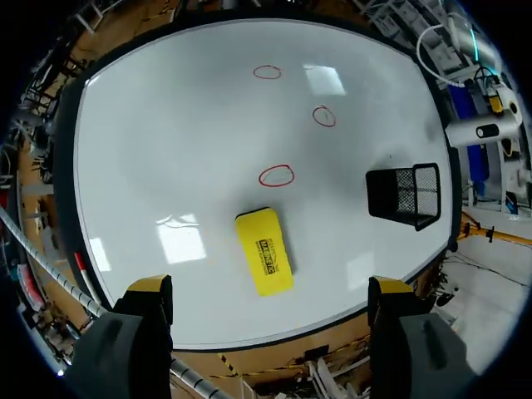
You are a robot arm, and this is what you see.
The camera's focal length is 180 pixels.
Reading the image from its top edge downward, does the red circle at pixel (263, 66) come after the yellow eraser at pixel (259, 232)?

No

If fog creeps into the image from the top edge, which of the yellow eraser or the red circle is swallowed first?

The red circle

